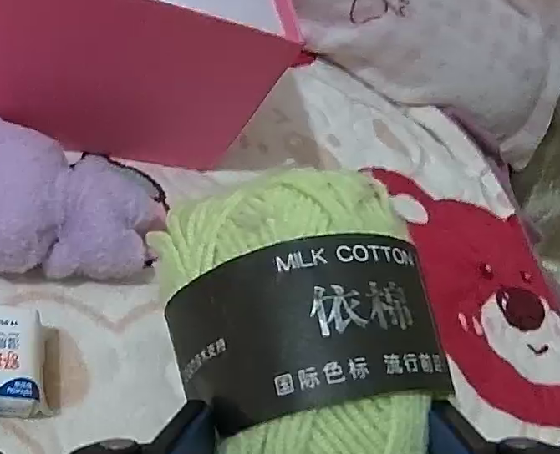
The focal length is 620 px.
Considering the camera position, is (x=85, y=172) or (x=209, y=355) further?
(x=85, y=172)

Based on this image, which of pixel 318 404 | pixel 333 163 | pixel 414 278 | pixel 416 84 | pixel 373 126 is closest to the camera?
pixel 318 404

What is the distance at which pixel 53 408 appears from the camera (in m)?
0.24

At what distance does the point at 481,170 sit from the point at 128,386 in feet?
1.34

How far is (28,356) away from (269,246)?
0.13 m

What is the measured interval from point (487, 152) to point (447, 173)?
0.261ft

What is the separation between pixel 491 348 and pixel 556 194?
1.865ft

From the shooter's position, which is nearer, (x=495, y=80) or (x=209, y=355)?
(x=209, y=355)

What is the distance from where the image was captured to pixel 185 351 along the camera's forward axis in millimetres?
161

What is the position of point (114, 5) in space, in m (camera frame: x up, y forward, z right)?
(0.100, 0.261, -0.074)

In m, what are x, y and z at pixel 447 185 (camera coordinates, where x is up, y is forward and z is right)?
(0.036, 0.510, 0.140)

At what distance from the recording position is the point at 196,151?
36.3cm

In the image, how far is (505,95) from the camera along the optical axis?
566 millimetres

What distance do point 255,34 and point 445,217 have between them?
241 mm

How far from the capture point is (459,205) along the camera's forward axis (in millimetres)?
497

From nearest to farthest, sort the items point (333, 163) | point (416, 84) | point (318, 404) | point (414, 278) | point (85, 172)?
1. point (318, 404)
2. point (414, 278)
3. point (85, 172)
4. point (333, 163)
5. point (416, 84)

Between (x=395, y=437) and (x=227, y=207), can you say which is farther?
(x=227, y=207)

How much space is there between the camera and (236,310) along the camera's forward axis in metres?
0.15

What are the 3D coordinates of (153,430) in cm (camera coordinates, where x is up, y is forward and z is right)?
(-8.6, 25.4, -5.5)

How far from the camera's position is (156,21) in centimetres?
27.6

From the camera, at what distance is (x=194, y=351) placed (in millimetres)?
158

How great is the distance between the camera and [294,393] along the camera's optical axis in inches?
5.65

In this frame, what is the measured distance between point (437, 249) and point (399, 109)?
0.593ft
